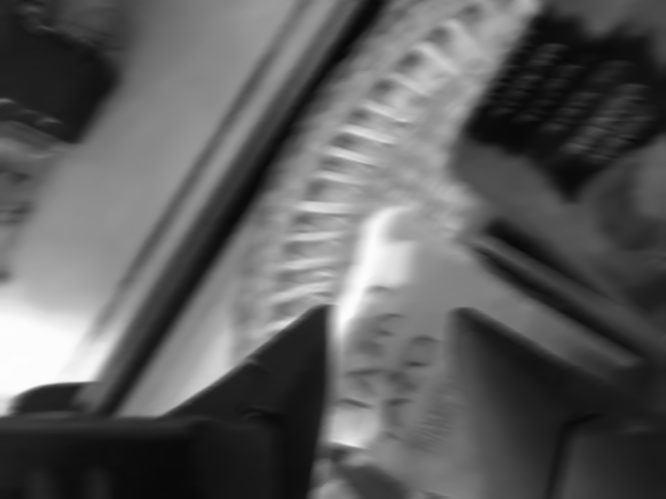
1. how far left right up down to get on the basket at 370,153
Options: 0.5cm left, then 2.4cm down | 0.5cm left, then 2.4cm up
0.5cm left, then 2.4cm up
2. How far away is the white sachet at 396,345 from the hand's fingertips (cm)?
1.9cm.
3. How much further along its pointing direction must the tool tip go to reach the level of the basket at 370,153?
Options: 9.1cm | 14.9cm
14.9cm
